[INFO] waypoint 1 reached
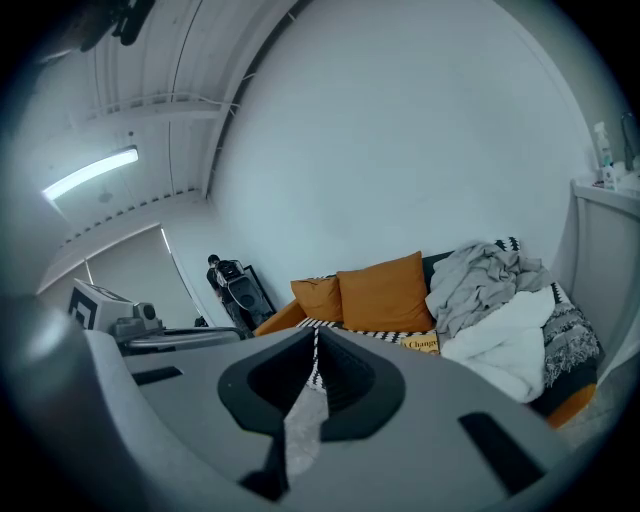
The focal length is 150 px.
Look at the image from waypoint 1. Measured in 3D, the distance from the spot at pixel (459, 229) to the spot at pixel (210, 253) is 3.23 m.
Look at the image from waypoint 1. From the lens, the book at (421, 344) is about 0.50 m away.
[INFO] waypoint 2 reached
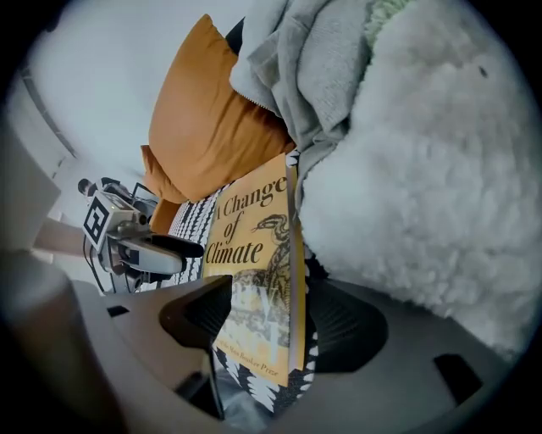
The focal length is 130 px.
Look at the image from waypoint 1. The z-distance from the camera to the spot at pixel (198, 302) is 2.14 m.
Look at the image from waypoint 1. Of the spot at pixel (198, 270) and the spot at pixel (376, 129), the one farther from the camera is the spot at pixel (198, 270).
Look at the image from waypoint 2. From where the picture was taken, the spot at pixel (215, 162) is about 0.27 m away.
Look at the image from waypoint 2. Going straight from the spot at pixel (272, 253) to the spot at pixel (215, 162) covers 0.25 m.
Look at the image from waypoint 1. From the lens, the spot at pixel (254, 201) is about 1.55 m away.
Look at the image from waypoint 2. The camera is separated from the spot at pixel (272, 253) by 0.12 m.
